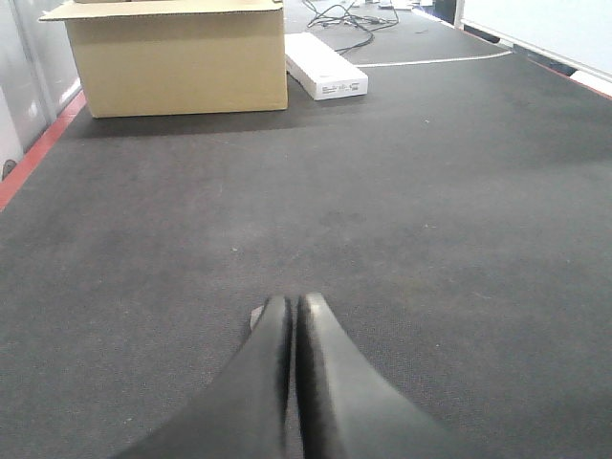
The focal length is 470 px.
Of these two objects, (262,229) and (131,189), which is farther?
(131,189)

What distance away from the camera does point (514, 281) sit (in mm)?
567

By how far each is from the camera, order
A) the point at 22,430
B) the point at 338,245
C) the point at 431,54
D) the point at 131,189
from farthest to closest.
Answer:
1. the point at 431,54
2. the point at 131,189
3. the point at 338,245
4. the point at 22,430

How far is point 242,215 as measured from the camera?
2.355ft

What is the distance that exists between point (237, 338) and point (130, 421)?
0.13m

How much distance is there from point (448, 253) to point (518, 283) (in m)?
0.09

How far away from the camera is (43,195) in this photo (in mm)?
791

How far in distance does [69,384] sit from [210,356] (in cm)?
13.4

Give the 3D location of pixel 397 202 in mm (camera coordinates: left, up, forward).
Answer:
(-160, 11, 736)

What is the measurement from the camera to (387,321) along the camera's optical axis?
51.8 cm

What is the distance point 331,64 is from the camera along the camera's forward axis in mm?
1264

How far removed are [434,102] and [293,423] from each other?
0.96 metres

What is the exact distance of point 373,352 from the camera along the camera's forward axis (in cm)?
48.1

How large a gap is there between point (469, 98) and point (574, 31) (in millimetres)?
408

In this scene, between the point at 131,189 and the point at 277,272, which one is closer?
the point at 277,272

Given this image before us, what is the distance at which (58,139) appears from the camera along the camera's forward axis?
3.283 ft

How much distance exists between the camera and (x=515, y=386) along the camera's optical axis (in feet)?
1.44

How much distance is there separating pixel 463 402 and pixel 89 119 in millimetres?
990

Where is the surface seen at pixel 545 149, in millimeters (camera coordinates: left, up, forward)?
(-462, 110, 879)

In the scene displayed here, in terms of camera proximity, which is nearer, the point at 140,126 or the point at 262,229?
the point at 262,229

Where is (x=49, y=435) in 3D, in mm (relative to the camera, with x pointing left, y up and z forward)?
(212, -196, 414)

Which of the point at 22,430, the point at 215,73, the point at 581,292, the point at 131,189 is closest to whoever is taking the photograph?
the point at 22,430

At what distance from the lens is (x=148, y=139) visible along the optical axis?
0.99 metres
